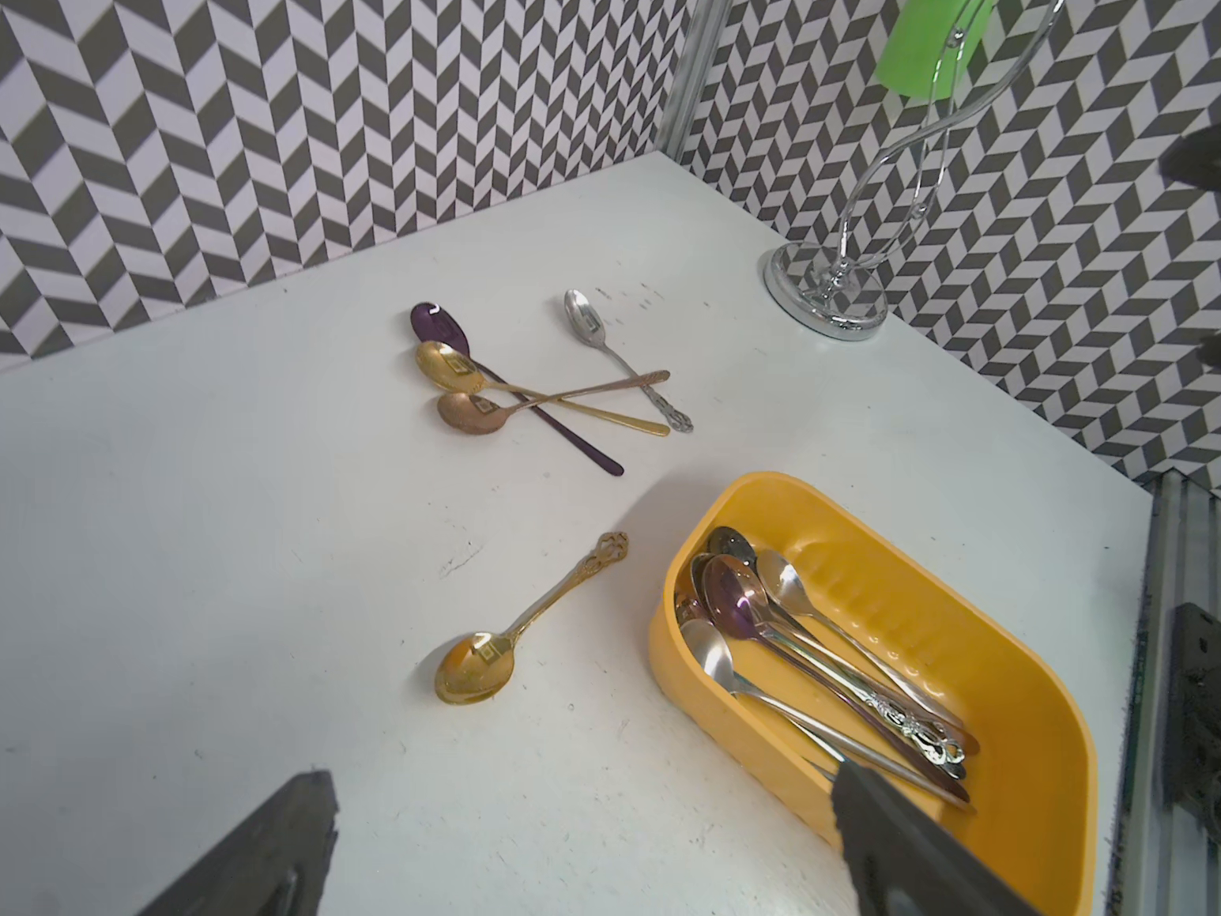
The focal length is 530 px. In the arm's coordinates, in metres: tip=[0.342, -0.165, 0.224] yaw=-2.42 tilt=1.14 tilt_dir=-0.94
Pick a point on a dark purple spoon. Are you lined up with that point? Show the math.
Dark purple spoon: at (435, 326)
Where the gripper would land if lowered vertically: (465, 863)
Error right in the picture ≈ -0.056 m
Error up in the picture ≈ 0.346 m
Picture right, in the arm's axes = (cos(yaw), sin(yaw)) = (cos(-2.42), sin(-2.42)) = (-0.751, -0.661)
Picture up, in the arm's axes = (-sin(yaw), cos(yaw)) = (0.661, -0.751)
Move = error right × picture right + error up × picture up = -0.056 × (-0.751, -0.661) + 0.346 × (0.661, -0.751) = (0.271, -0.223) m
New position = tip + move = (0.342, -0.165) + (0.271, -0.223) = (0.613, -0.388) m
Length of the move = √(0.271² + (-0.223)²) = 0.351 m
Lined up (within 0.02 m)? 0.351 ≥ 0.02, so no
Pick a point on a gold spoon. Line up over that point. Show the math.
Gold spoon: at (476, 665)
Where the gripper would land if lowered vertically: (465, 863)
Error right in the picture ≈ -0.001 m
Error up in the picture ≈ 0.087 m
Picture right, in the arm's axes = (cos(yaw), sin(yaw)) = (cos(-2.42), sin(-2.42)) = (-0.751, -0.661)
Picture up, in the arm's axes = (-sin(yaw), cos(yaw)) = (0.661, -0.751)
Move = error right × picture right + error up × picture up = -0.001 × (-0.751, -0.661) + 0.087 × (0.661, -0.751) = (0.058, -0.065) m
New position = tip + move = (0.342, -0.165) + (0.058, -0.065) = (0.400, -0.230) m
Length of the move = √(0.058² + (-0.065)²) = 0.087 m
Lined up before the move (within 0.02 m)? 0.087 ≥ 0.02, so no
